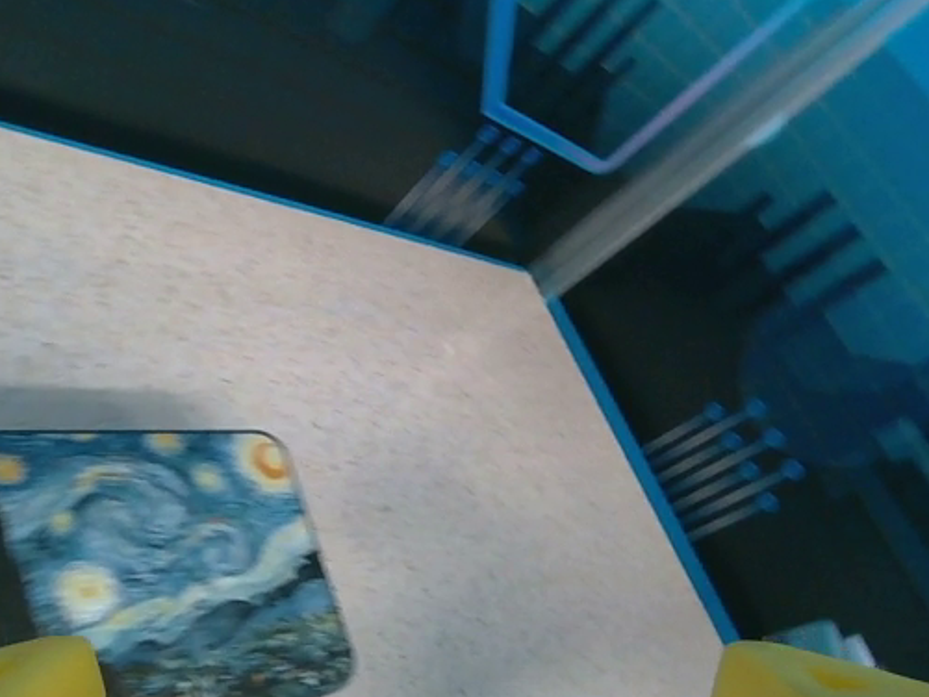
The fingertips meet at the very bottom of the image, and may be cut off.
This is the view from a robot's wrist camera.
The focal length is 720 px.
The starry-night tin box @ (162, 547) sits 222 millimetres from the gripper's fingertips.
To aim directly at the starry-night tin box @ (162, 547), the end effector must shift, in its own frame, down.
